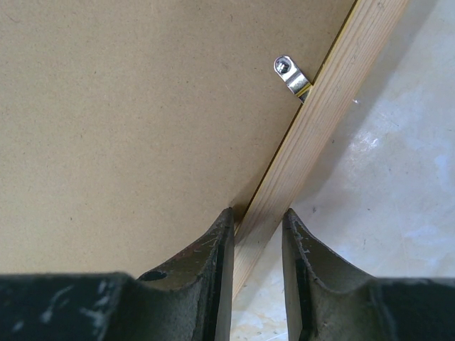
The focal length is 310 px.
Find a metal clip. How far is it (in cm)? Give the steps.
Position in the image: (286, 67)
Edges: (278, 58), (306, 94)
Size in the image = √((306 − 278)² + (94 − 58)²) = 46 px
Real size ≈ 1.8 cm
Distance from the camera = focal length × real size / size in the image = 310 × 1.8 / 46 = 12.1 cm
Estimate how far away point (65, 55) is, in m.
0.133
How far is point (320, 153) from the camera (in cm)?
13.0
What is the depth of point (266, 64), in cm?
12.3
